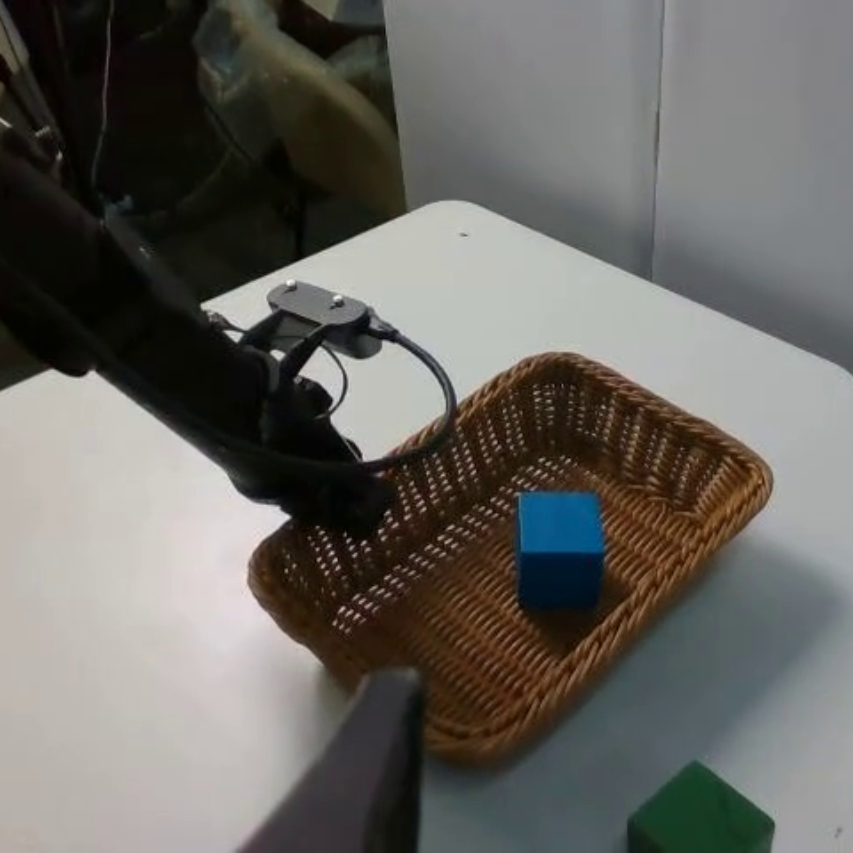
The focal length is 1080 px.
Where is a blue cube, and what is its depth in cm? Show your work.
Position in the image: (560, 550)
Endpoints: (560, 491), (560, 610)
Apparent size = 610 − 491 = 119 px
Real size ≈ 7.3 cm
Distance = focal length × real size / apparent size = 1080 × 7.3 / 119 = 66.3 cm
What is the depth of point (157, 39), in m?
2.42
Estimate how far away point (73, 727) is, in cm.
63.5
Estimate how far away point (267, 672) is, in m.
0.66
